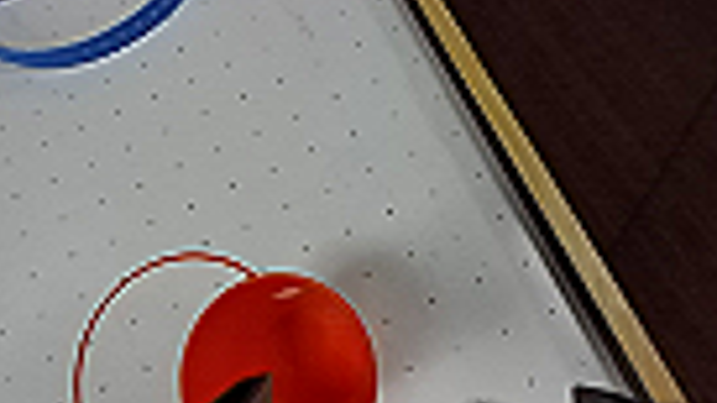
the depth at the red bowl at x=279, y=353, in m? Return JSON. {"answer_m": 0.239}
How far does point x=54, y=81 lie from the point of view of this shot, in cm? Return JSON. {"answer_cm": 31.0}
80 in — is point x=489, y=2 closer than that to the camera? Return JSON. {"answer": true}
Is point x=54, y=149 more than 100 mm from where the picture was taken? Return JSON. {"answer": true}
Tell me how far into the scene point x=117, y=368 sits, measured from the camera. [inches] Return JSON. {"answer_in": 10.1}
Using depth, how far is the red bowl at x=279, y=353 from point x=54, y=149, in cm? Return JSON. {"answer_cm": 19.8}
